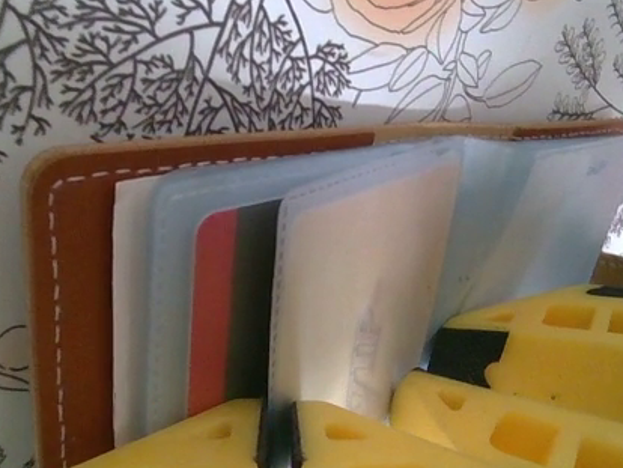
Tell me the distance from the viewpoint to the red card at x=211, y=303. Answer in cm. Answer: ~8.1 cm.
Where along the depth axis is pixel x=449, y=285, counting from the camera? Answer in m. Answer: ~0.129 m.
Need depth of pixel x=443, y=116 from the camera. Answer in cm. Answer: ~12.0 cm.
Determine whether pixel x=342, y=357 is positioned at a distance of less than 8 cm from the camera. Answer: Nope.
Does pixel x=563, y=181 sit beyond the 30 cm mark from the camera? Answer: Nope.
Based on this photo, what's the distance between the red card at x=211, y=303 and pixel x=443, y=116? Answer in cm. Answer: ~6.5 cm.
